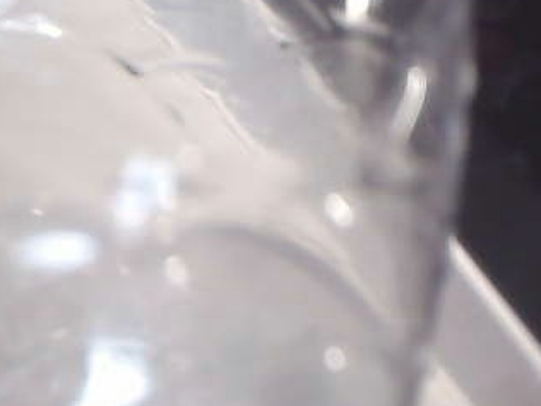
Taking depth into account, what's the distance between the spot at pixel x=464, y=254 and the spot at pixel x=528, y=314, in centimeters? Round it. 6cm
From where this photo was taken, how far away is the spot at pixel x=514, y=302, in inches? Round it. 19in
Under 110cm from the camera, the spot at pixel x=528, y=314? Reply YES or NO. YES
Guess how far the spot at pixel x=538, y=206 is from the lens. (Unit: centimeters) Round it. 52cm
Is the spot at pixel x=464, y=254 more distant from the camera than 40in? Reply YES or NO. NO
